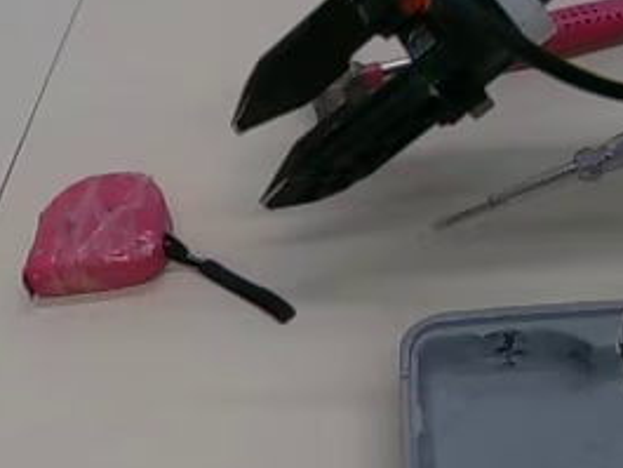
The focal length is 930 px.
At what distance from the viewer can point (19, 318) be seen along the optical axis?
38.1 centimetres

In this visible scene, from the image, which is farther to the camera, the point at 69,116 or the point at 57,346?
the point at 69,116

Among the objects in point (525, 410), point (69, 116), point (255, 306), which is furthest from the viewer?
point (69, 116)

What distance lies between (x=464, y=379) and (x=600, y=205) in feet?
0.33

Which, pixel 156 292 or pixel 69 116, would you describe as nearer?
pixel 156 292

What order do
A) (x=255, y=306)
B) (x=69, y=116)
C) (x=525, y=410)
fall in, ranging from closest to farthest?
1. (x=525, y=410)
2. (x=255, y=306)
3. (x=69, y=116)

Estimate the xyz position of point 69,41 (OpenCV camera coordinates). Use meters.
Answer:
(-0.145, -0.115, 0.545)

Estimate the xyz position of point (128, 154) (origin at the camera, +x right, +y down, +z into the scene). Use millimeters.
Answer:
(-90, -39, 449)

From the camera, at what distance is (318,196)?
36.3 centimetres

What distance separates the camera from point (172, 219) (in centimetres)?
40.3

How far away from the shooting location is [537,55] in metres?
0.29

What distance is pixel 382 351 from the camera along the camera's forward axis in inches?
13.07

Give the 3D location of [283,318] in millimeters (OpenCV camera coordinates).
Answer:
(-11, 32, 350)

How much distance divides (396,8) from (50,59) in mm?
299

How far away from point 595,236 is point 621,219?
13mm

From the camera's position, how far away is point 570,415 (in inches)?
11.48

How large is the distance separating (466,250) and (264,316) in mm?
81

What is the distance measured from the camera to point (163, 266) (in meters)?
0.38

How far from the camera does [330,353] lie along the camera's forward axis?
0.34 meters

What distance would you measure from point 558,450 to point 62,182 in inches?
10.58

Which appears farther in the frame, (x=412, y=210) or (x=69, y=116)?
(x=69, y=116)

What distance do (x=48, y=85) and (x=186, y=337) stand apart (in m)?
0.22

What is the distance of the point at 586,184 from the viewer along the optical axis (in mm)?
374
